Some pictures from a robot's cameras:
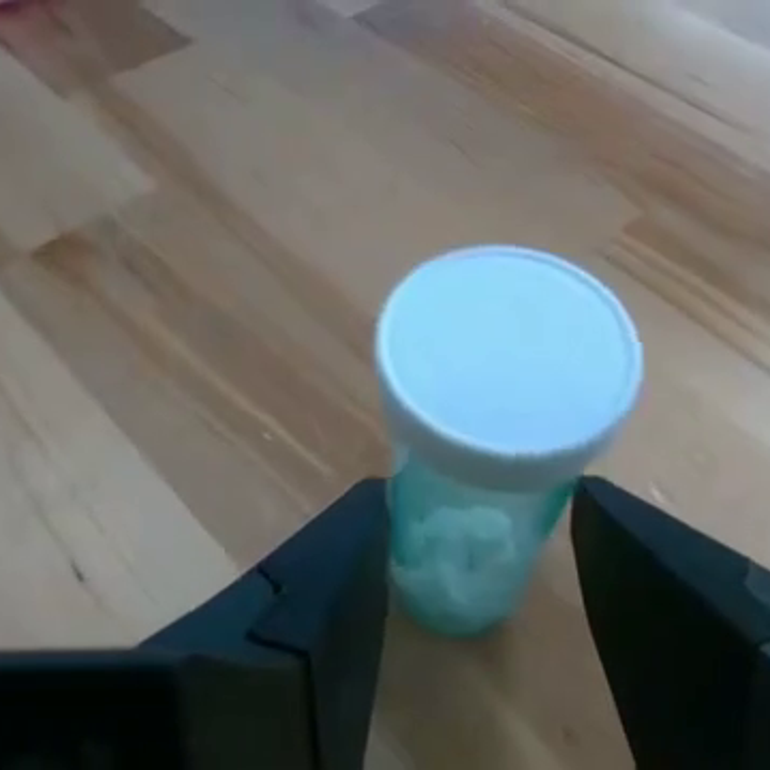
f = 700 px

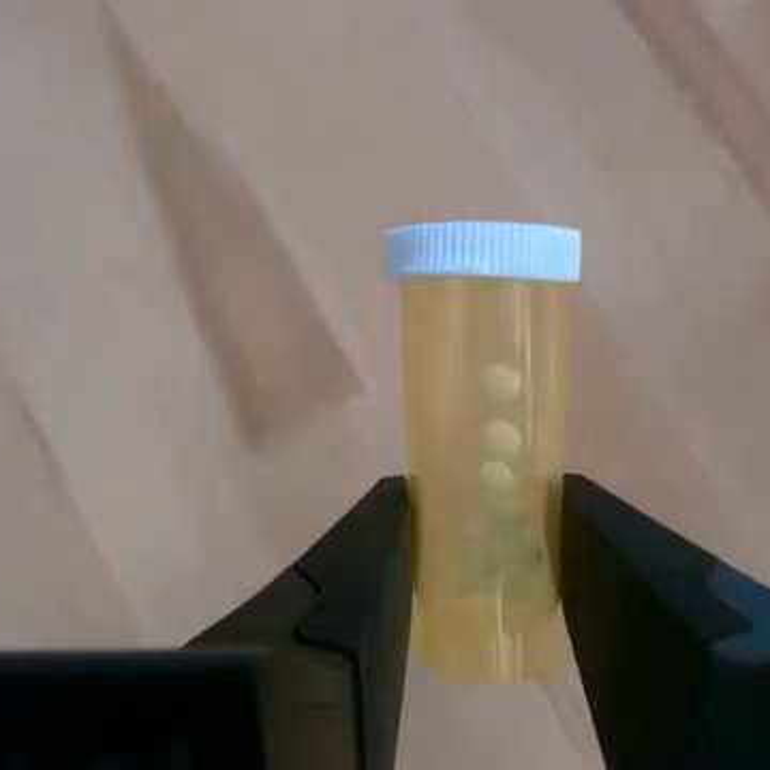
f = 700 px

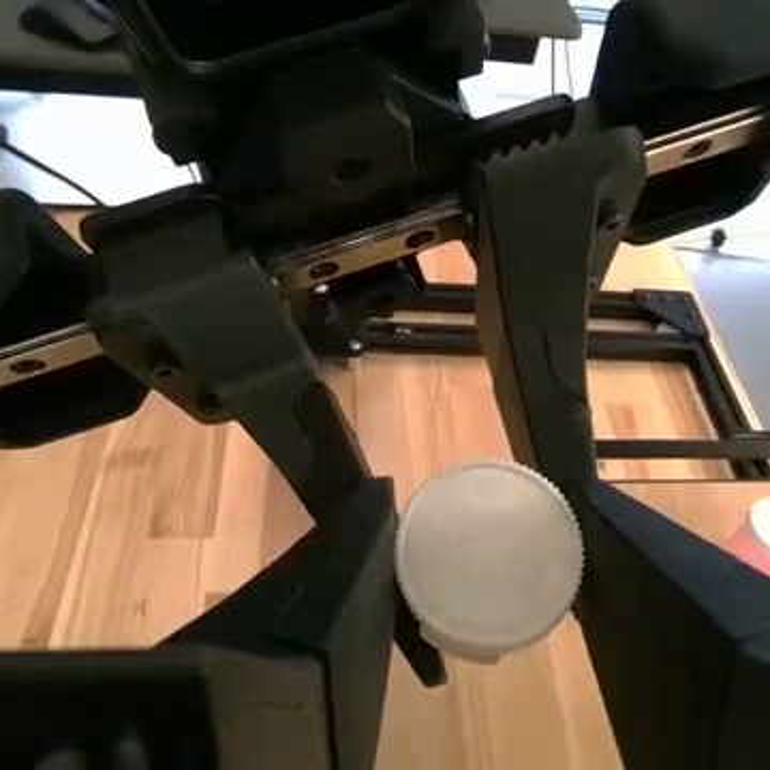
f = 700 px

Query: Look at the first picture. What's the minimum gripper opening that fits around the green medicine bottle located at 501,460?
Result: 24 millimetres.
